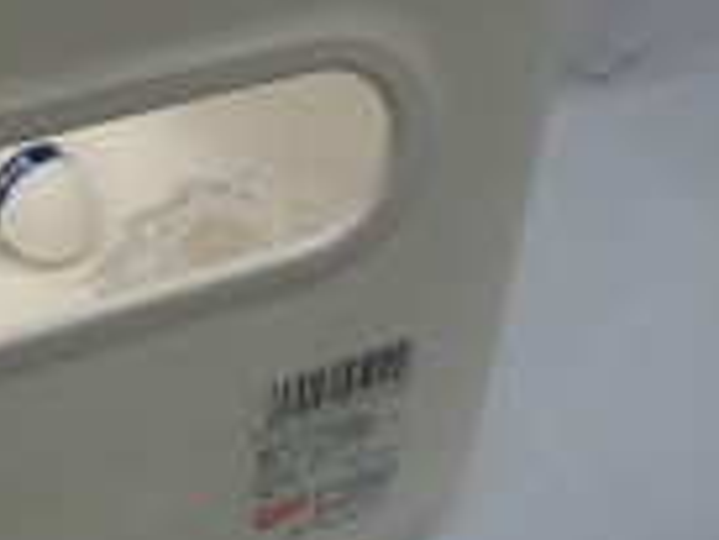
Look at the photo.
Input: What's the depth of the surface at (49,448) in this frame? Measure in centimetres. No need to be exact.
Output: ~15 centimetres
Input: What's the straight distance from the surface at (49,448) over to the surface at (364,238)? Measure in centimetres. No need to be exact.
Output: ~5 centimetres
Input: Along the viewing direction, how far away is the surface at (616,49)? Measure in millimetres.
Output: ~399 millimetres
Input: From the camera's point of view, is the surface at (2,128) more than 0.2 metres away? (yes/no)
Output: No
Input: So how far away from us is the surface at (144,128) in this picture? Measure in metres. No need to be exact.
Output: ~0.32 metres
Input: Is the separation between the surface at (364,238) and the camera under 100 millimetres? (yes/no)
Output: No
